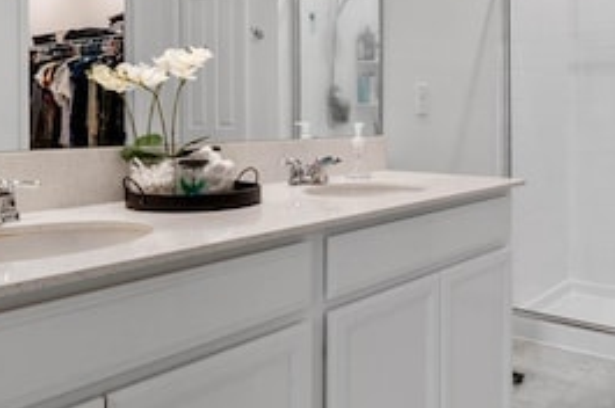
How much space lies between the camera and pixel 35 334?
89 cm

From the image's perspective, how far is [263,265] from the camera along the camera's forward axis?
118 cm

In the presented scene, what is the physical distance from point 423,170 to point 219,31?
1090 millimetres

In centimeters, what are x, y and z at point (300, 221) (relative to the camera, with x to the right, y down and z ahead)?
(-1, 3, 124)

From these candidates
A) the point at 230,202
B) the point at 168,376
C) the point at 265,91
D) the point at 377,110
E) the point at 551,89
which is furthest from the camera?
the point at 551,89

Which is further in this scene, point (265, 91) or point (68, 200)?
point (265, 91)

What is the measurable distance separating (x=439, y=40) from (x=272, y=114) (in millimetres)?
971

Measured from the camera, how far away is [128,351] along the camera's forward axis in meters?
1.00

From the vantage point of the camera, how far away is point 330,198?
1.67m

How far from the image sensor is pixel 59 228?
4.23 feet

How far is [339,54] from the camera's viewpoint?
213 cm

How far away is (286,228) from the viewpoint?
46.0 inches

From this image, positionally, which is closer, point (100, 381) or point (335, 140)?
point (100, 381)

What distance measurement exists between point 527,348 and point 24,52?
2.38 metres

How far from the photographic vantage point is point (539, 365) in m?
2.71

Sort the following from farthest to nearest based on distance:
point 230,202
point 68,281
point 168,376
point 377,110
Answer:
point 377,110, point 230,202, point 168,376, point 68,281

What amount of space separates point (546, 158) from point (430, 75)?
1.04 meters

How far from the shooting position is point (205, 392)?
1103mm

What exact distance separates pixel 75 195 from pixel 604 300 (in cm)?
269

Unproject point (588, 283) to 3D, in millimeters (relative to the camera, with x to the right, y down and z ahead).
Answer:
(1470, 407, 3322)

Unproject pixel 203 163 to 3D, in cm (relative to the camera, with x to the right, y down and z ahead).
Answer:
(-23, -10, 151)

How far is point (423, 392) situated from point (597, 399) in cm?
113
